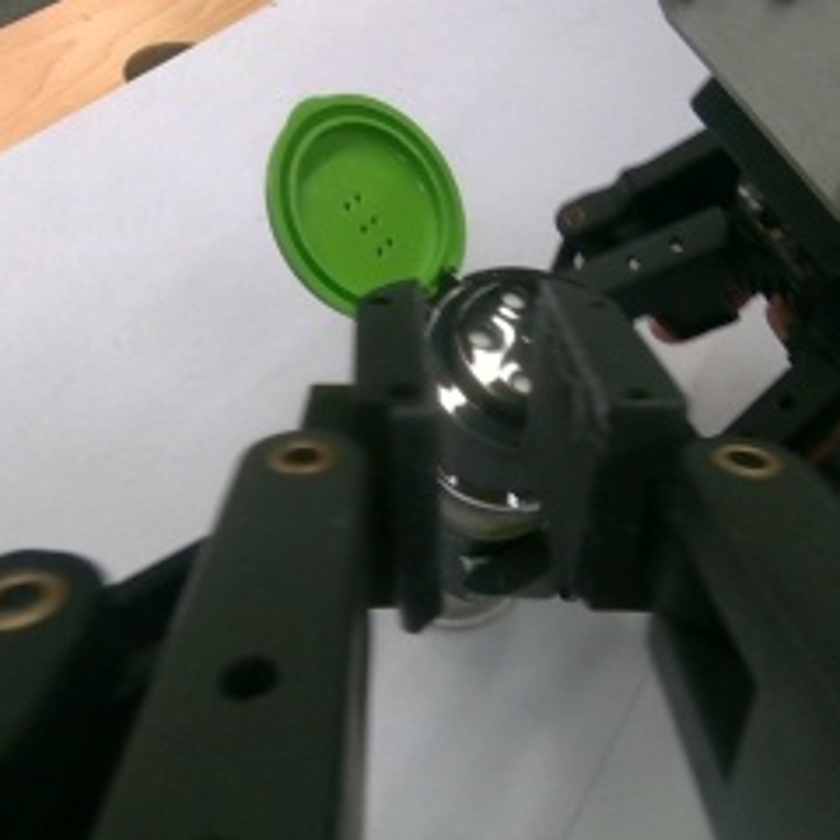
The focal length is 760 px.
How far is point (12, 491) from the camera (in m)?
0.22
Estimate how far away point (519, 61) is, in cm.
37.3
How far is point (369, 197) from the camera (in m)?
0.14
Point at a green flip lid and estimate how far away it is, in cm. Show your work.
Location: (369, 201)
Endpoints: (270, 225), (451, 170)
Size in the image = sqrt((451 - 270)**2 + (225 - 170)**2) = 189 px
Actual size ~ 3.7 cm
Distance from the camera = focal length * actual size / size in the image = 760 * 3.7 / 189 = 14.9 cm
